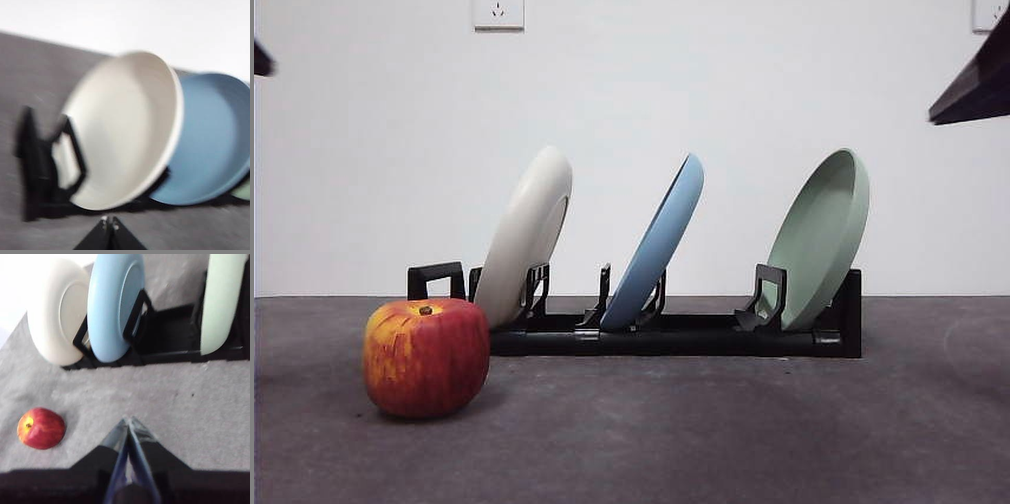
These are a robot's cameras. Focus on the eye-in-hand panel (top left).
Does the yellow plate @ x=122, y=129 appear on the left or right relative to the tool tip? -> right
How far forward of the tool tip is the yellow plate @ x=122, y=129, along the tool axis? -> 0.275 metres
